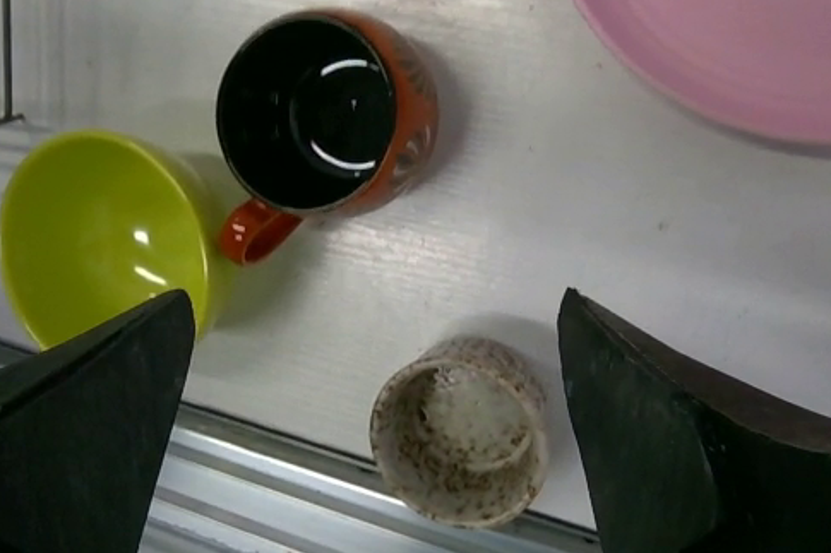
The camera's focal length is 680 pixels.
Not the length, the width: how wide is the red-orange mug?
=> 8.3cm
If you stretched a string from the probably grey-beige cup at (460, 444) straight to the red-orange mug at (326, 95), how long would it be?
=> 16.5cm
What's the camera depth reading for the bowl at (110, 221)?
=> 32.2cm
